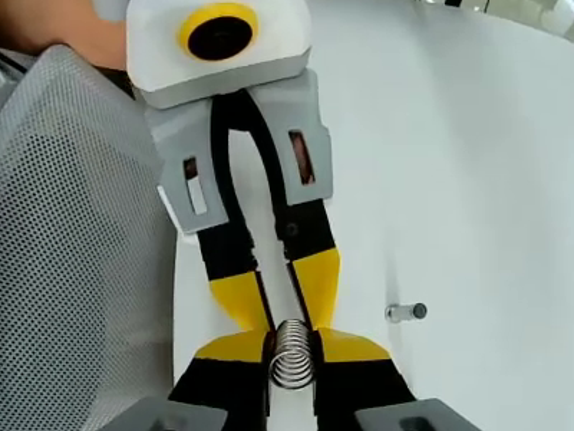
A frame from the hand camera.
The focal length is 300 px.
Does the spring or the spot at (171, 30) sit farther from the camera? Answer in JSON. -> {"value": "spring"}
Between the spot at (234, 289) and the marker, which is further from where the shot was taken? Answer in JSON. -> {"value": null}
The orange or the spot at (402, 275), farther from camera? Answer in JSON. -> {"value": null}
